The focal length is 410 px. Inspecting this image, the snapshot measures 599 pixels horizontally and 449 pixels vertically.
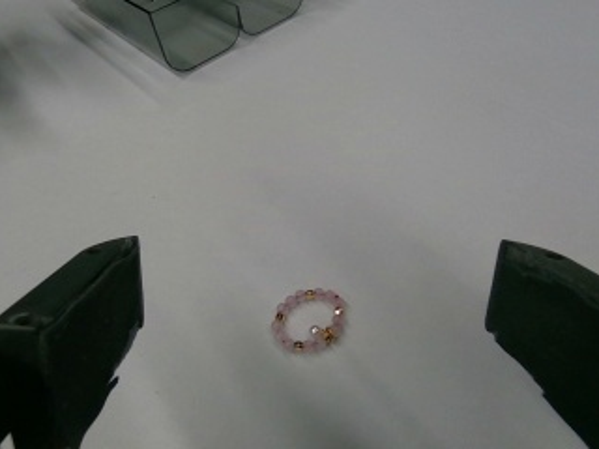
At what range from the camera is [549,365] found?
0.080m

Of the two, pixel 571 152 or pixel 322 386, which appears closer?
pixel 322 386

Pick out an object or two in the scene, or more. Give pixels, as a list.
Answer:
- bead ring [309,320]

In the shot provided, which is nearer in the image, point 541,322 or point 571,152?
point 541,322

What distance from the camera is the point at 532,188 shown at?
0.184 meters

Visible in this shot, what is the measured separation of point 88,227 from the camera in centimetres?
19.5

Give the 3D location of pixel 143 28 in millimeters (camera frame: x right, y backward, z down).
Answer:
(-103, -259, -128)

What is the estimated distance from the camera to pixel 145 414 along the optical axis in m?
0.138

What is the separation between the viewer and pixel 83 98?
10.55 inches

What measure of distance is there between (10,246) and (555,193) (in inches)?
10.03

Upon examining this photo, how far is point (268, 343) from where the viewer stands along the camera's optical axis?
0.495ft

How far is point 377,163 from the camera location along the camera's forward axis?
7.98 inches

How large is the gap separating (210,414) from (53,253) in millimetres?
113

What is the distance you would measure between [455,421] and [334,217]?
0.298ft

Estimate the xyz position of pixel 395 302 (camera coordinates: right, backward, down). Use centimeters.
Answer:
(3.6, -15.7, 2.9)

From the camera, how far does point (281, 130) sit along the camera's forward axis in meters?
0.226

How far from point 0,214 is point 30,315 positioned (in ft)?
0.632

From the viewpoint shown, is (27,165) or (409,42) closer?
(27,165)
